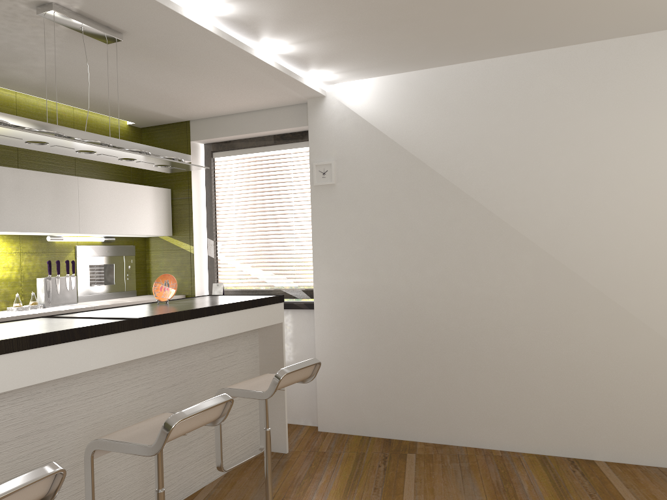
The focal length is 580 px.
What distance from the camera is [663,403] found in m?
3.64

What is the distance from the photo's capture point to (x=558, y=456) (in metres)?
3.89

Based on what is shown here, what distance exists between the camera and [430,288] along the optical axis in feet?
13.9

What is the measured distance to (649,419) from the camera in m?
3.67

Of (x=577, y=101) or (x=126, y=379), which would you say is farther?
(x=577, y=101)

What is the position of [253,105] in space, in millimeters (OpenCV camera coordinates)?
(-667, -1196, 4788)

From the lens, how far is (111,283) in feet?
16.6

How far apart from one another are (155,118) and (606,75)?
3611 millimetres

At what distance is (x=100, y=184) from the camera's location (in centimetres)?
455

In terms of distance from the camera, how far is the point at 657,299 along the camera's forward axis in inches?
144

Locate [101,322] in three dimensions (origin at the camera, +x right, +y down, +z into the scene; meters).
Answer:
(-1.09, 0.34, 2.72)

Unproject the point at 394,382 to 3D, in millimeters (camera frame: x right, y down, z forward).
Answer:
(460, 1001, 4363)

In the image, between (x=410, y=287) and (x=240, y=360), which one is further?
(x=410, y=287)

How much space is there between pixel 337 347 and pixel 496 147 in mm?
1923

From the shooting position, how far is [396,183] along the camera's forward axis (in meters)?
4.34

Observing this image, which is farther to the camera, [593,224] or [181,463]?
[593,224]

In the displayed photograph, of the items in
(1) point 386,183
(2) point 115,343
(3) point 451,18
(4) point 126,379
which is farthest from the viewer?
(1) point 386,183

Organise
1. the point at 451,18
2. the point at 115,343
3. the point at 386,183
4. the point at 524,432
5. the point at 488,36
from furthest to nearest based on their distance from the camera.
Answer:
the point at 386,183
the point at 524,432
the point at 488,36
the point at 451,18
the point at 115,343

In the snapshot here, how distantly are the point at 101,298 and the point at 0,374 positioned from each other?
287 centimetres

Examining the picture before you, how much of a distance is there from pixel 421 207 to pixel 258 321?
1459 millimetres

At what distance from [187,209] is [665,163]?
12.4ft

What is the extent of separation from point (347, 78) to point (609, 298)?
2.43m

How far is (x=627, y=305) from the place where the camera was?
3721 millimetres
